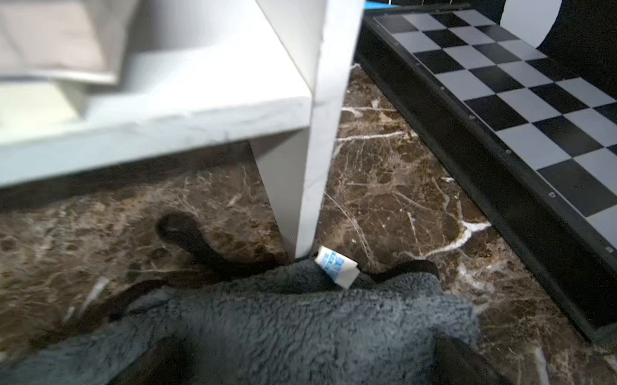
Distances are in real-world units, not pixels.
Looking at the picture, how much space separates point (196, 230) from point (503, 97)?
282mm

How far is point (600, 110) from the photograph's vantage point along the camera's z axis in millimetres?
244

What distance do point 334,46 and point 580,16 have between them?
39.7 centimetres

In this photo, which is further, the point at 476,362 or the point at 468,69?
the point at 468,69

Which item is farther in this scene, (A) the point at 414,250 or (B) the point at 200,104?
(A) the point at 414,250

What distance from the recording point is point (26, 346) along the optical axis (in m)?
0.13

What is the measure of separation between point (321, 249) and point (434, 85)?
17.8 cm

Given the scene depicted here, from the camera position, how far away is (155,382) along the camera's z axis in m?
0.08

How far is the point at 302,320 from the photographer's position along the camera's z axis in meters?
0.10

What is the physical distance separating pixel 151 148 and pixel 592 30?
1.424 feet

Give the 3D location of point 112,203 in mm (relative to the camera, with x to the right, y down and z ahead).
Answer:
(-141, 8, 187)

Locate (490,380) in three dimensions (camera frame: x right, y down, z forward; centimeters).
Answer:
(4.8, 4.6, 6.8)

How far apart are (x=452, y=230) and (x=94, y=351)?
0.718 ft

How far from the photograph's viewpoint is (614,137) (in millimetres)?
220

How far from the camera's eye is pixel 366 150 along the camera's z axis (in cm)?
24.5

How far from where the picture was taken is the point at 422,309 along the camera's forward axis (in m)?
0.10

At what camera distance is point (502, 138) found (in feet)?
0.68

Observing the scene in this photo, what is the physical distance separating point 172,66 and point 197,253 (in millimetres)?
125

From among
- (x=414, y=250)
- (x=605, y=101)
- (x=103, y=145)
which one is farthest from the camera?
(x=605, y=101)

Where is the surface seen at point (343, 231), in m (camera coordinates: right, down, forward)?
(0.026, 0.027, 0.193)

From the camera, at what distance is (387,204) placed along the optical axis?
0.692 feet

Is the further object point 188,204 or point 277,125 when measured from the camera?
point 188,204

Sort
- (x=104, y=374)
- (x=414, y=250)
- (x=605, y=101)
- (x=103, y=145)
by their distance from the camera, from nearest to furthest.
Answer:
1. (x=103, y=145)
2. (x=104, y=374)
3. (x=414, y=250)
4. (x=605, y=101)
